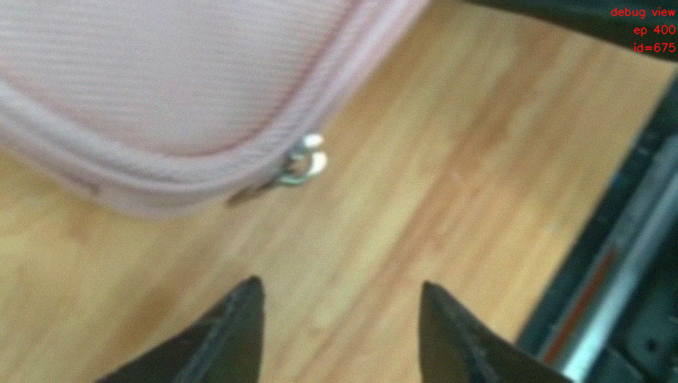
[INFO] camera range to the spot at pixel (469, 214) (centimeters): 25.0
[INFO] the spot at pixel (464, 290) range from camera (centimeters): 24.6
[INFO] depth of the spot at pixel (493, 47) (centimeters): 26.0
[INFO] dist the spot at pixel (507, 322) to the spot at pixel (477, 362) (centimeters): 16.9
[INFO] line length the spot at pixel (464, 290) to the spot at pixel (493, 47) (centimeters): 10.3
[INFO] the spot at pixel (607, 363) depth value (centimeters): 27.1
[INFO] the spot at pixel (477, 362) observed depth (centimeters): 9.3
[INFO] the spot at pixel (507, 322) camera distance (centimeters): 25.2
